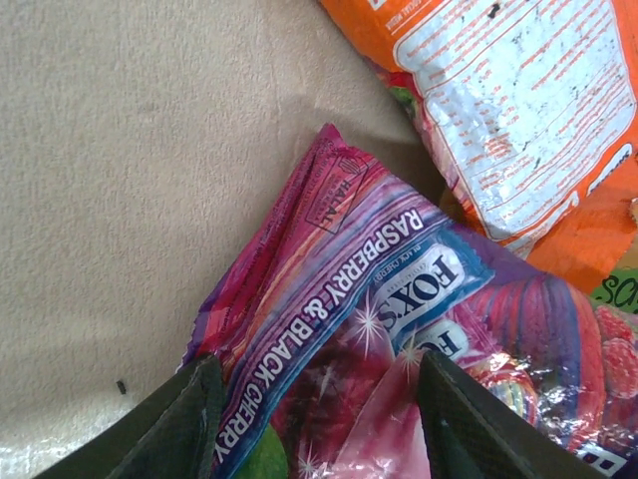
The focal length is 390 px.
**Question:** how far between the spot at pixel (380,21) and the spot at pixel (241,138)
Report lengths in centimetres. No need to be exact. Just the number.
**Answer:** 4

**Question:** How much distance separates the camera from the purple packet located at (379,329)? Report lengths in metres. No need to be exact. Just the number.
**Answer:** 0.09

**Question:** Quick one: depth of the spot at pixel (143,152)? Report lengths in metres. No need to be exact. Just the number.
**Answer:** 0.09

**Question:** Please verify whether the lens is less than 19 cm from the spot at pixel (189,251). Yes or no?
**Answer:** yes

